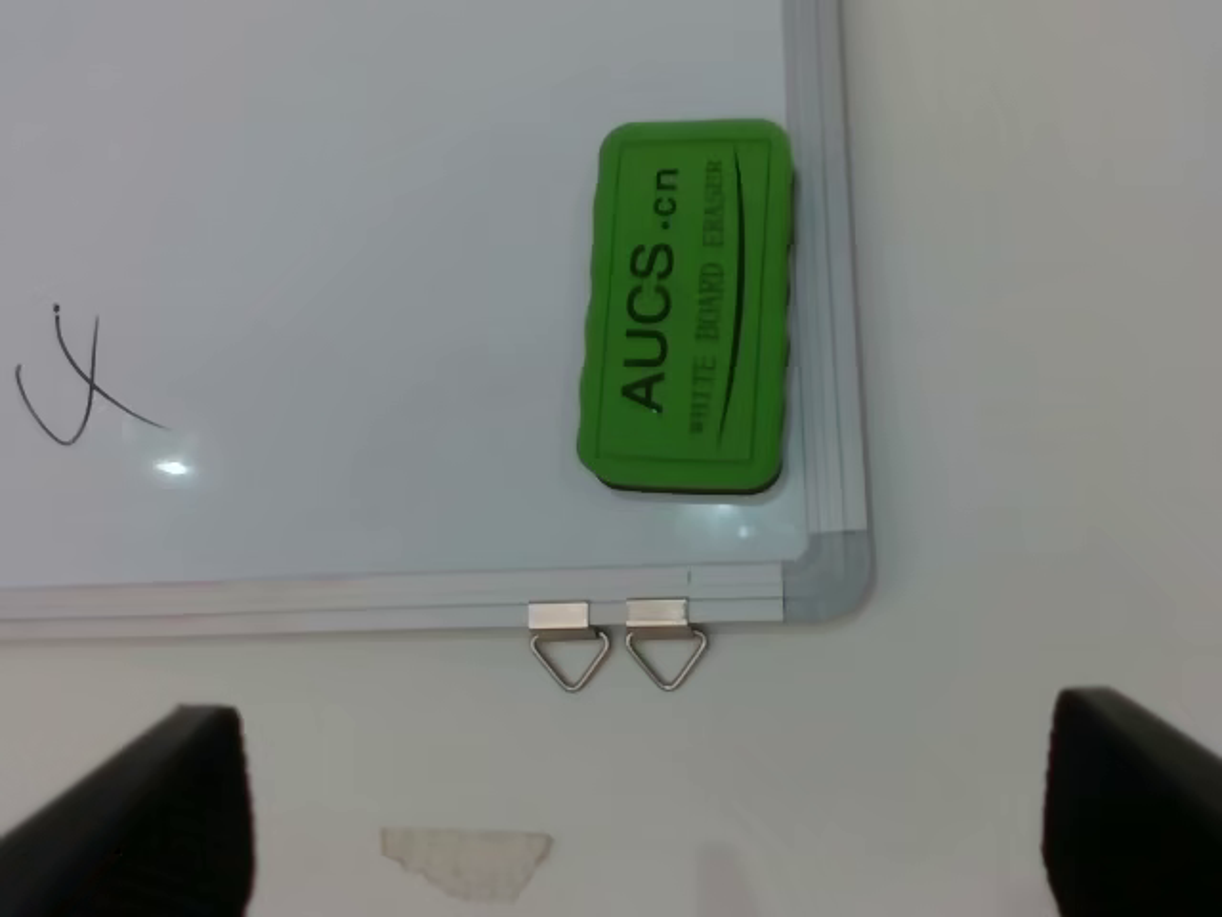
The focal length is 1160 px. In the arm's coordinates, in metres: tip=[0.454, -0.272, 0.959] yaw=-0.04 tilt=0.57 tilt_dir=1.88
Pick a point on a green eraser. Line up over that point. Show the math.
Green eraser: at (688, 308)
Going straight down, the gripper lands at: (761, 669)
Offset right in the image ≈ -0.018 m
Offset up in the image ≈ 0.101 m
Image right, in the arm's axes = (cos(yaw), sin(yaw)) = (cos(-0.04), sin(-0.04)) = (0.999, -0.040)
Image up, in the arm's axes = (-sin(yaw), cos(yaw)) = (0.040, 0.999)
Move = offset right * image right + offset up * image up = -0.018 * (0.999, -0.040) + 0.101 * (0.040, 0.999) = (-0.014, 0.102) m
Target = tip + move = (0.454, -0.272) + (-0.014, 0.102) = (0.440, -0.170) m
Length of the move = sqrt((-0.014)^2 + 0.102^2) = 0.103 m
Lined up to begin with (within 0.02 m)? 0.103 >= 0.02, so no
